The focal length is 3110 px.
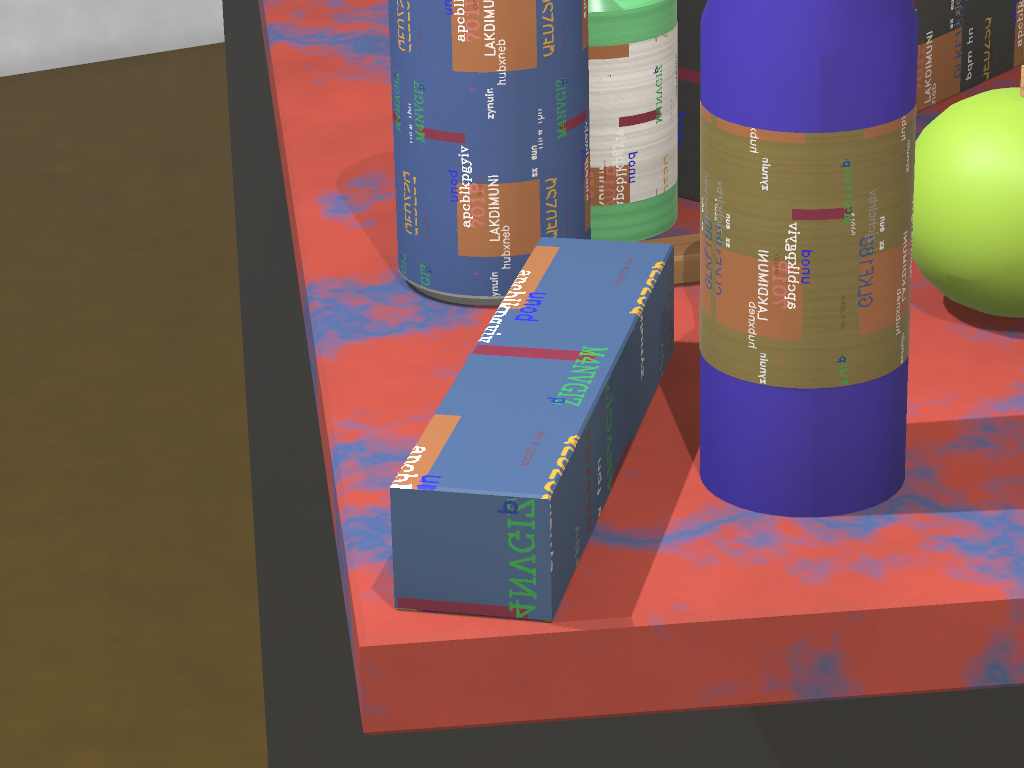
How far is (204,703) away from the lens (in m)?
2.73

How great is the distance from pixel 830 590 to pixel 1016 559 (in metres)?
0.06

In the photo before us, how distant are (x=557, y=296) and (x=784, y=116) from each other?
130mm

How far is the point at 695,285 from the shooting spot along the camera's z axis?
41.45 inches

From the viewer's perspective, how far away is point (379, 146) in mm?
1195

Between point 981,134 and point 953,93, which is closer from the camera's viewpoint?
point 981,134

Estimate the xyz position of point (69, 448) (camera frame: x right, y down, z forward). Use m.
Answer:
(-0.462, 0.067, 3.243)

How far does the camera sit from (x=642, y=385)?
37.15 inches

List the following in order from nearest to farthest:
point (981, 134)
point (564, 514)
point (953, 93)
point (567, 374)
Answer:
point (564, 514), point (567, 374), point (981, 134), point (953, 93)

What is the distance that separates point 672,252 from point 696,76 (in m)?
0.15

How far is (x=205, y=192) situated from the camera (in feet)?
13.03

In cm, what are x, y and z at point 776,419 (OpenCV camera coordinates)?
(7.4, 1.0, 87.4)

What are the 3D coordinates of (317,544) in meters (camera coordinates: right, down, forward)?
(-0.139, 0.114, 2.213)

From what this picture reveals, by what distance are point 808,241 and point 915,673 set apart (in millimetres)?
121

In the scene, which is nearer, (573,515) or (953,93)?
(573,515)

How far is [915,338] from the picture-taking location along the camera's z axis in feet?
3.30

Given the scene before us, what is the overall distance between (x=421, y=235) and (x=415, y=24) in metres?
0.07

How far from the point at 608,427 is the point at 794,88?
0.12m

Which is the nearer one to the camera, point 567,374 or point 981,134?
point 567,374

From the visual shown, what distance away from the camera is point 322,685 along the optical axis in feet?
7.41

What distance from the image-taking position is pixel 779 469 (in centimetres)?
88.0

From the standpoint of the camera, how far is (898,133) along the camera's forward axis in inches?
33.47

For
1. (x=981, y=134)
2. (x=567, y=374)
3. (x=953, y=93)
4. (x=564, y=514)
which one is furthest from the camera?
(x=953, y=93)
